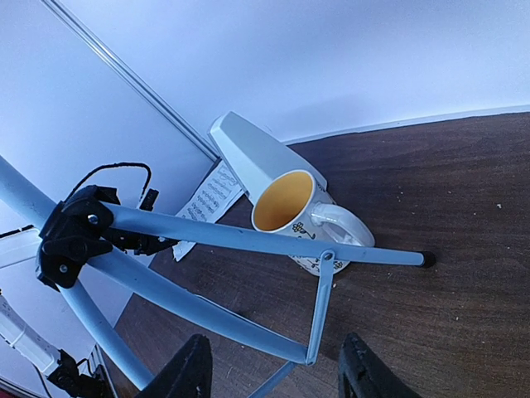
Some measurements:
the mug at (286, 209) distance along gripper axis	25.8 cm.
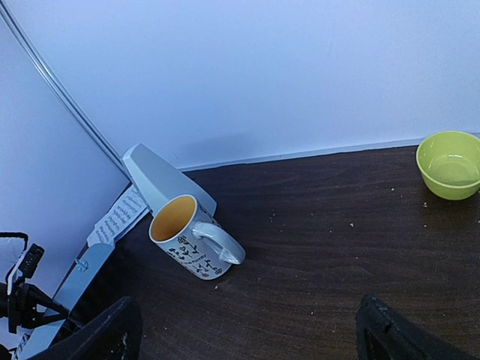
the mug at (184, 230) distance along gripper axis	20.1 cm.
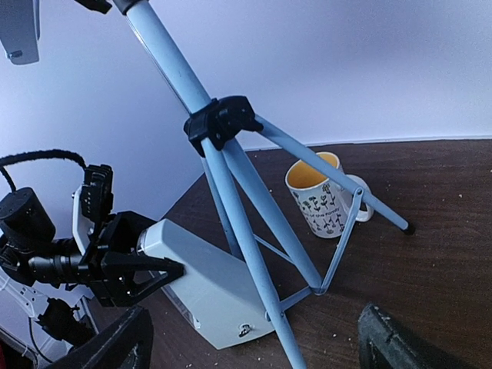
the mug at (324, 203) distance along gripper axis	26.0 cm.
